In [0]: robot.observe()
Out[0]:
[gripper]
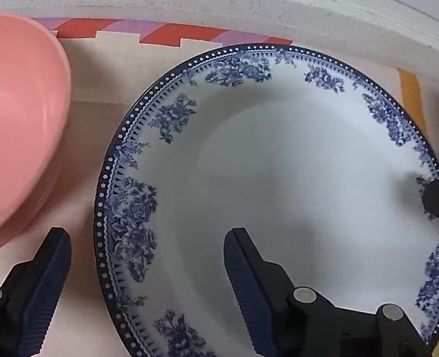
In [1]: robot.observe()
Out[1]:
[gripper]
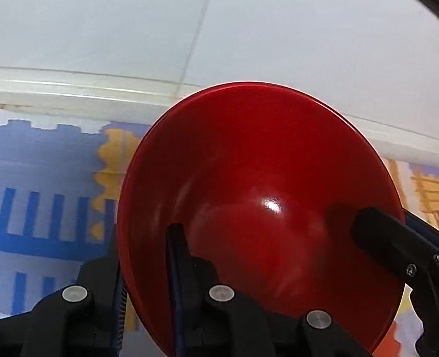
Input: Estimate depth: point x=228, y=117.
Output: 13.1cm
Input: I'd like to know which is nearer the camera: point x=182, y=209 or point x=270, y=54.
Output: point x=182, y=209
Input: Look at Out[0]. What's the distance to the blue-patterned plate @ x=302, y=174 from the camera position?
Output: 16.6cm
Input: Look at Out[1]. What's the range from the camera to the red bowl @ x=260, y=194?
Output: 15.6cm
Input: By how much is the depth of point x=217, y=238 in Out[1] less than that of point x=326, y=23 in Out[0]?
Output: 4.4cm
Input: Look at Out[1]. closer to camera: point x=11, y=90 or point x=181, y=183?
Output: point x=181, y=183
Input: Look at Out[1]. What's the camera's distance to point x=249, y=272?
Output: 14.5cm
